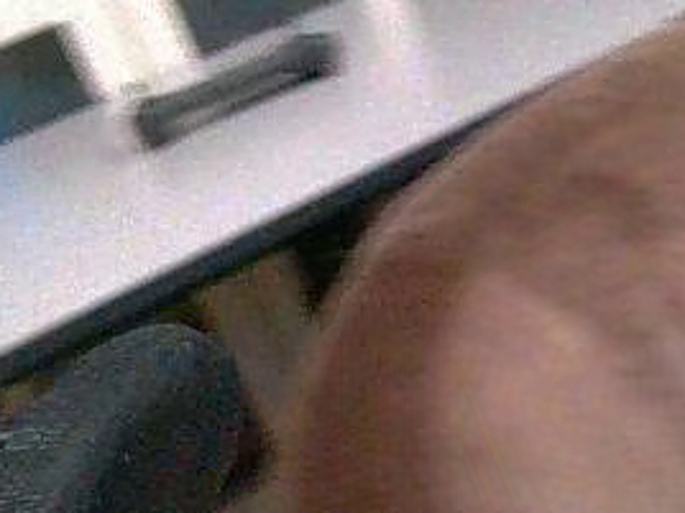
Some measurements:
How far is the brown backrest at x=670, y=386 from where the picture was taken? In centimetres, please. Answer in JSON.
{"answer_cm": 53.4}
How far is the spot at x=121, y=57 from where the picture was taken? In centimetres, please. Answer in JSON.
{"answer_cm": 124.2}
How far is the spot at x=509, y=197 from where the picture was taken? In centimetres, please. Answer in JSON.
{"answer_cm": 57.5}
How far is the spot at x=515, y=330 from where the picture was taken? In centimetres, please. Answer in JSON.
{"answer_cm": 51.3}
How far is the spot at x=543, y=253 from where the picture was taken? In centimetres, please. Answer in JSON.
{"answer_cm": 54.9}
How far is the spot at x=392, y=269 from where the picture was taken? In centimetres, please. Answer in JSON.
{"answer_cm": 55.8}
